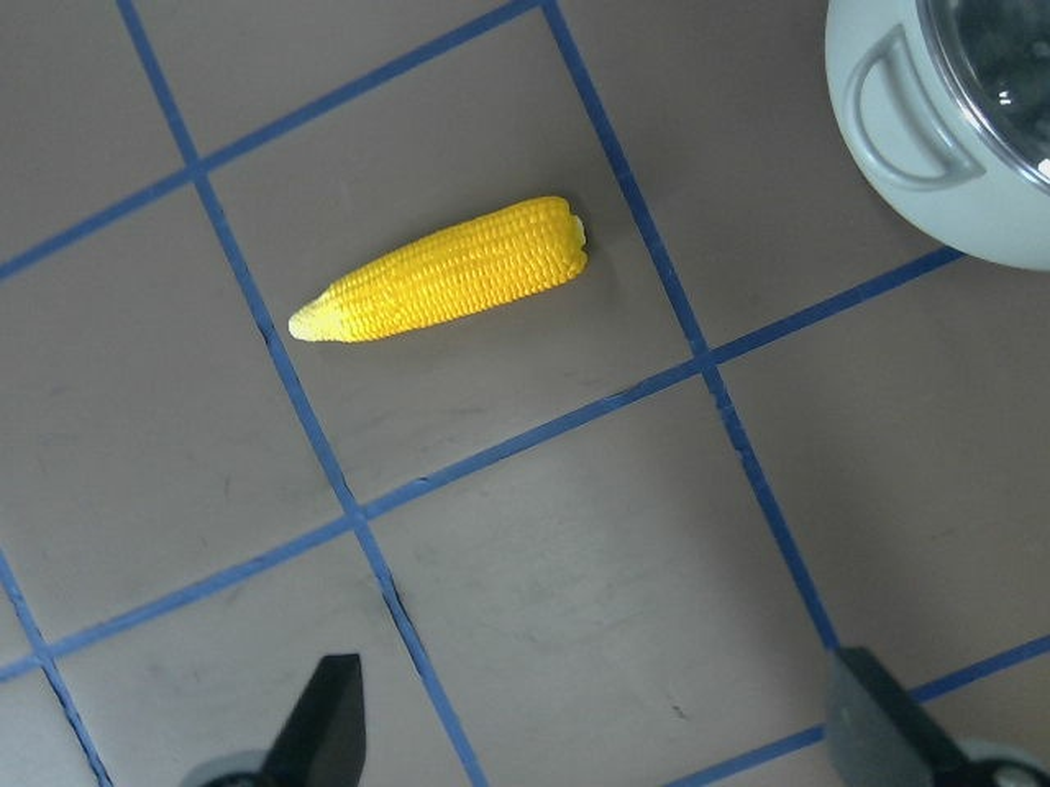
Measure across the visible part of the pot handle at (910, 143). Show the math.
Actual size ≈ 6.3 cm
Opposite edges: (863, 59), (936, 189)
Size in the image = √((936 - 863)² + (189 - 59)²) = 149 px
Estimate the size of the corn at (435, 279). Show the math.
Actual size ≈ 18.7 cm
Opposite edges: (289, 331), (581, 229)
Size in the image = √((581 - 289)² + (331 - 229)²) = 309 px
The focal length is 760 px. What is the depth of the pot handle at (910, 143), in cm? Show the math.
Distance from the camera = focal length × actual size / size in the image = 760 × 6.3 / 149 = 32.1 cm
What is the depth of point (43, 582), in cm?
50.4
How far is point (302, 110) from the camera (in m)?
0.465
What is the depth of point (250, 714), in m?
0.498
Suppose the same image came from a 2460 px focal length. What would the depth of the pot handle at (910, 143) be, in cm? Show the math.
Distance from the camera = focal length × actual size / size in the image = 2460 × 6.3 / 149 = 104.0 cm
